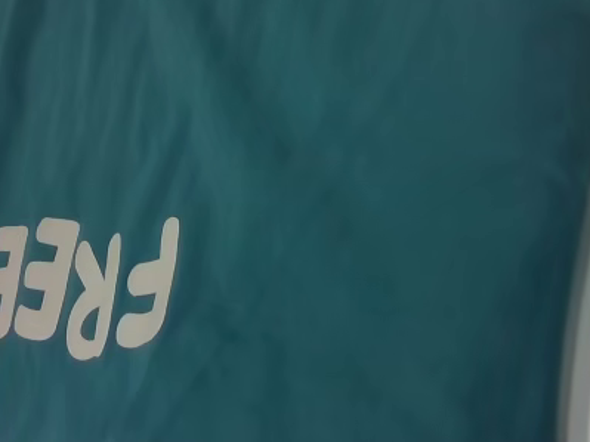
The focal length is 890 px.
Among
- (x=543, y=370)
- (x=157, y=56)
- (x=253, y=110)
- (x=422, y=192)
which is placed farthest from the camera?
(x=157, y=56)

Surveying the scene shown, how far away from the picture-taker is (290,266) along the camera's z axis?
28.4 centimetres

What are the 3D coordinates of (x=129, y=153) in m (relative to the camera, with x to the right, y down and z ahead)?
(-0.068, -0.028, 0.366)

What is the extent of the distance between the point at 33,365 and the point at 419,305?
0.640 feet

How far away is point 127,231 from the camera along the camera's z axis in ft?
1.155

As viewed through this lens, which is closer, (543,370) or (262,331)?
(543,370)

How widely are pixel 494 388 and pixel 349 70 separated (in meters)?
0.116

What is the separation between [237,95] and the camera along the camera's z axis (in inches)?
12.84

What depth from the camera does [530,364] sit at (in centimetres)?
22.2

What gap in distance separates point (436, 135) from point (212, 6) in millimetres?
132

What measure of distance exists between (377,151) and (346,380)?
0.069 metres

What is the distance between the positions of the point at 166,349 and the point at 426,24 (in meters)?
0.141

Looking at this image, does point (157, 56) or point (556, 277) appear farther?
point (157, 56)

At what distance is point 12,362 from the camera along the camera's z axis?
0.385 meters

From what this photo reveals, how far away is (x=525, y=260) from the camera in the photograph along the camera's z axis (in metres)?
0.230

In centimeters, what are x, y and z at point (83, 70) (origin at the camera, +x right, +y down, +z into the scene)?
(-9.8, -7.0, 41.2)

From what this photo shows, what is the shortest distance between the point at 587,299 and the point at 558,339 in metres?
0.012

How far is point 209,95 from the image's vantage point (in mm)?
337

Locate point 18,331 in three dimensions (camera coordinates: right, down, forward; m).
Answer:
(-0.122, 0.049, 0.389)

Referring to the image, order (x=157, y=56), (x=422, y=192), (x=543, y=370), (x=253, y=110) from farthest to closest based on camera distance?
(x=157, y=56)
(x=253, y=110)
(x=422, y=192)
(x=543, y=370)

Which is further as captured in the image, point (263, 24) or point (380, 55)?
point (263, 24)

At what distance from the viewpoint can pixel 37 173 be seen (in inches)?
16.32

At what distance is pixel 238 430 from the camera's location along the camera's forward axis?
280 mm
